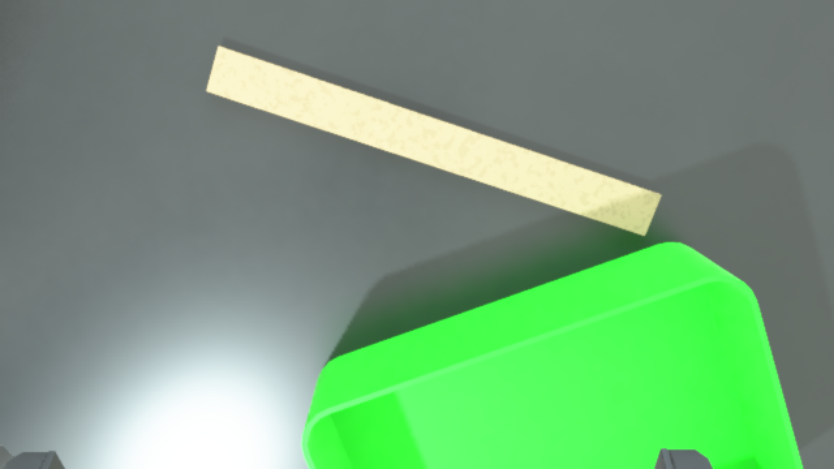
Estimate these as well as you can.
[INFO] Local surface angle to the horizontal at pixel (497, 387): 0°
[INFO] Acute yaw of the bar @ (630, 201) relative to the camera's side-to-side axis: 18°
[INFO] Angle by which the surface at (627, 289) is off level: 90°
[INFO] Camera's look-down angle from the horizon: 77°
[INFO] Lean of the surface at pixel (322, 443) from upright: 0°
